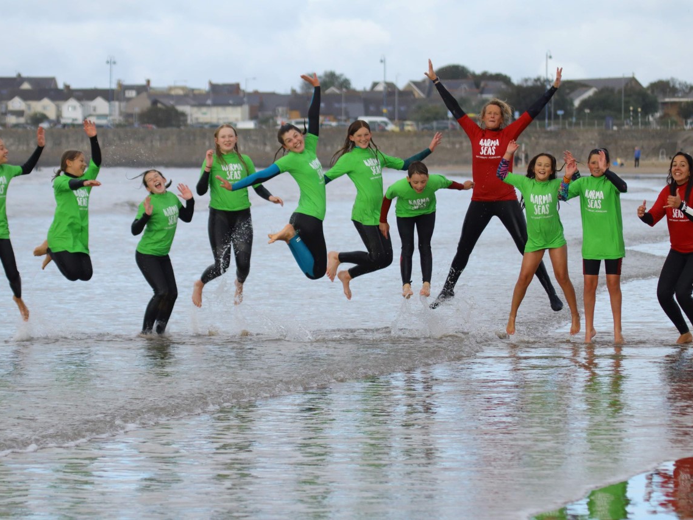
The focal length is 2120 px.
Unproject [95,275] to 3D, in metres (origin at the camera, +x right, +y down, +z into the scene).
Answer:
(-3.27, 0.20, 27.57)

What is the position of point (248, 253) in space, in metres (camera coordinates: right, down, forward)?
(-0.88, -0.06, 19.06)

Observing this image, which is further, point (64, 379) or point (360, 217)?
point (360, 217)

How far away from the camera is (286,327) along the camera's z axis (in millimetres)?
18934

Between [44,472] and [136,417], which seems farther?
[136,417]

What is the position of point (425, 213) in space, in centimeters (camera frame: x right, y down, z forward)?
(72, -42, 1915)

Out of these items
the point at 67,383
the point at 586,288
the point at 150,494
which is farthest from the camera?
the point at 586,288

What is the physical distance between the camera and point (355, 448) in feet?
35.6

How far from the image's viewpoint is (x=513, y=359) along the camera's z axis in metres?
16.0

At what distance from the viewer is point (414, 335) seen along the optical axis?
18.5 m

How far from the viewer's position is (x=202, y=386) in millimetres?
14095

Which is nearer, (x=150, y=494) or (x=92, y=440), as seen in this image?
(x=150, y=494)

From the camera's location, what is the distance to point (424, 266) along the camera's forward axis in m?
19.4

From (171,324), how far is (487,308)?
3452mm

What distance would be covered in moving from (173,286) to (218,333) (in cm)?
101

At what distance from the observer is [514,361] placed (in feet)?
51.8

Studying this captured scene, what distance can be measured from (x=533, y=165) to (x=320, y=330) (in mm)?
2824

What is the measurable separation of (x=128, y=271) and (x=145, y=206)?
421 inches

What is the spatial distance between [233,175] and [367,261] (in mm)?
1440

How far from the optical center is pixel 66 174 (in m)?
18.6

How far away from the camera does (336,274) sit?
19906 mm

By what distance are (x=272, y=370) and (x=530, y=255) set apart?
3280 millimetres

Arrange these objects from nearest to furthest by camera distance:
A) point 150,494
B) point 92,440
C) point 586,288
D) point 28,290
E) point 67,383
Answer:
point 150,494 < point 92,440 < point 67,383 < point 586,288 < point 28,290
